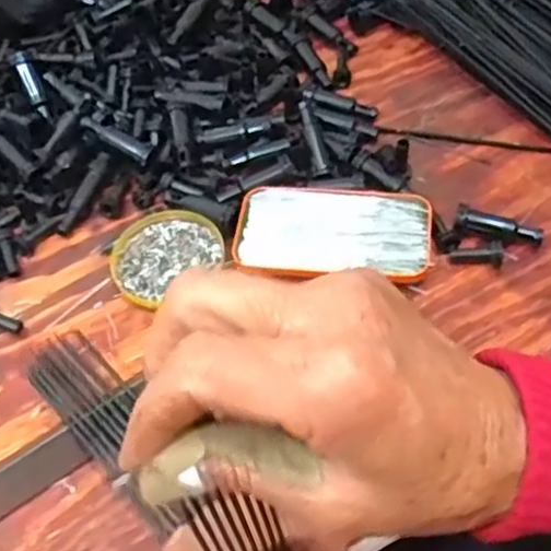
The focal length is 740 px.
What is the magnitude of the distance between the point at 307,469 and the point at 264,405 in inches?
1.19

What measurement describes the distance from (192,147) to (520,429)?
1.445 ft

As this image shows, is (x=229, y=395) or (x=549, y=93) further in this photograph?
(x=549, y=93)

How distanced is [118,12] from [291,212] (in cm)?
28.9

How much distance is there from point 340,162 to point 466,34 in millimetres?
197

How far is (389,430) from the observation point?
20.9 cm

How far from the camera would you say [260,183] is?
596 millimetres

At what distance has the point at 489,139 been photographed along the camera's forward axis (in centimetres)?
62.5

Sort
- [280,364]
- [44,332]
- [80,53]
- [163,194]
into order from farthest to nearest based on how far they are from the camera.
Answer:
[80,53] > [163,194] > [44,332] > [280,364]

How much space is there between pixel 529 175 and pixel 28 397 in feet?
1.36

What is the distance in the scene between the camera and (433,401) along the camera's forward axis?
0.22 meters

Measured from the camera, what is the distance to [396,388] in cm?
21.0

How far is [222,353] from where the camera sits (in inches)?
8.46

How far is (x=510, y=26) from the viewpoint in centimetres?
66.8

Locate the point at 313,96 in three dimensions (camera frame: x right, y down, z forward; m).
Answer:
(0.033, -0.156, 0.640)

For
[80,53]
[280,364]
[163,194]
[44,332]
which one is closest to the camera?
[280,364]

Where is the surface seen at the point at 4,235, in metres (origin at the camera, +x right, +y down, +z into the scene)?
(-0.211, -0.032, 0.592)

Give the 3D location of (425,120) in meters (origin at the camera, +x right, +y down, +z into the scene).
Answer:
(0.133, -0.137, 0.644)

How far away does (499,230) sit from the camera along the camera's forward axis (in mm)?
542

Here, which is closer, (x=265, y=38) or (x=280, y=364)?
(x=280, y=364)

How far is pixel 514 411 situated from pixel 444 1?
1.830 feet

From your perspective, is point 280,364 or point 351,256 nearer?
point 280,364

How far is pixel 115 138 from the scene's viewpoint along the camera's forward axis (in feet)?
2.04
